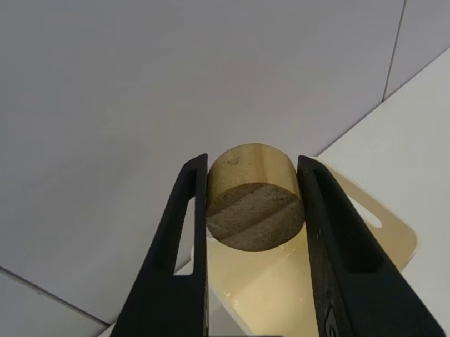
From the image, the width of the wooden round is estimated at 2.9 cm.
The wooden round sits 11.2 cm from the camera.
